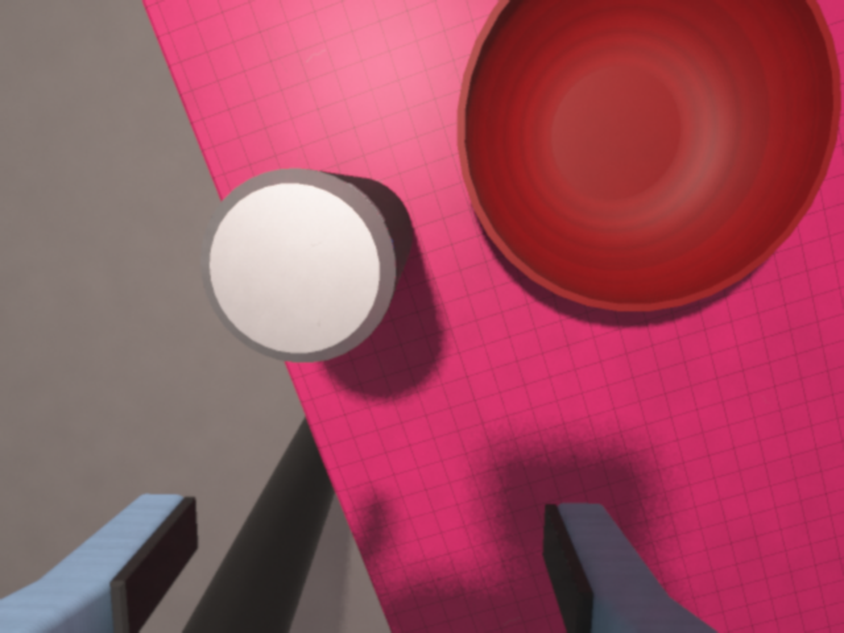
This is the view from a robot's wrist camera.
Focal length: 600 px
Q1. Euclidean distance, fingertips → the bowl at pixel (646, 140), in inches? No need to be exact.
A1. 9 in

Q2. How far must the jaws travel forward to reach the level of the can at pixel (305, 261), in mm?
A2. 65 mm

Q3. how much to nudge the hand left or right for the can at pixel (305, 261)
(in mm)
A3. left 23 mm

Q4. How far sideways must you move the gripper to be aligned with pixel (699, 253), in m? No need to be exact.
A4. right 0.13 m

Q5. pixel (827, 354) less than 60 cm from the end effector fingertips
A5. yes

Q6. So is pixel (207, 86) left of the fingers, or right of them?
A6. left

